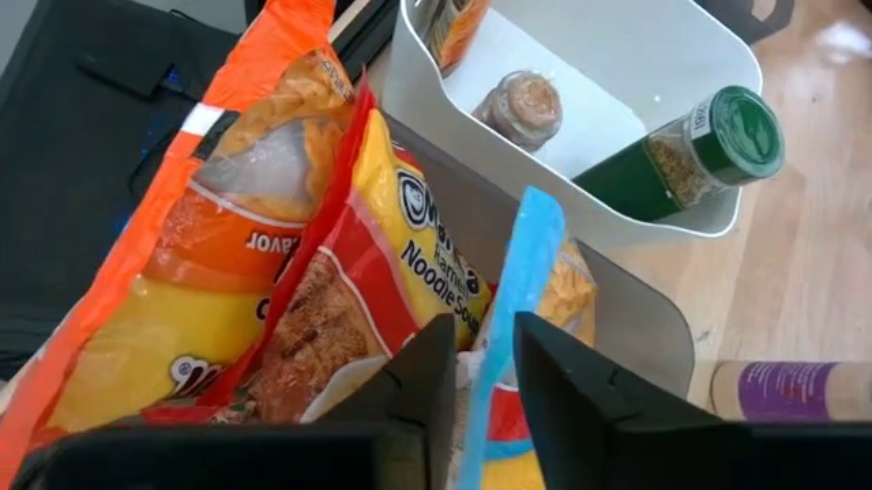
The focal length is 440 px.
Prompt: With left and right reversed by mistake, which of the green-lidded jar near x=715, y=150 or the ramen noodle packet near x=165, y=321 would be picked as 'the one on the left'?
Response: the green-lidded jar

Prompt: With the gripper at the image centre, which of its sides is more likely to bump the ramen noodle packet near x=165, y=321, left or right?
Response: left

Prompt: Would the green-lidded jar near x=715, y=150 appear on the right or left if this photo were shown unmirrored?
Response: right

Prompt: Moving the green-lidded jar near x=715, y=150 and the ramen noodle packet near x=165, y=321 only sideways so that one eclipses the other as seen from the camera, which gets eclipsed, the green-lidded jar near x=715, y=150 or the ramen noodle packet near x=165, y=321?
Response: the green-lidded jar

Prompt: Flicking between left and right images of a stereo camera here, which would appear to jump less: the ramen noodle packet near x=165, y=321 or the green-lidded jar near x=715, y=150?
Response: the green-lidded jar

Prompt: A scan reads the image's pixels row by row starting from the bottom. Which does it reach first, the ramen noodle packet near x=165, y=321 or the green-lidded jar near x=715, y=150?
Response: the ramen noodle packet

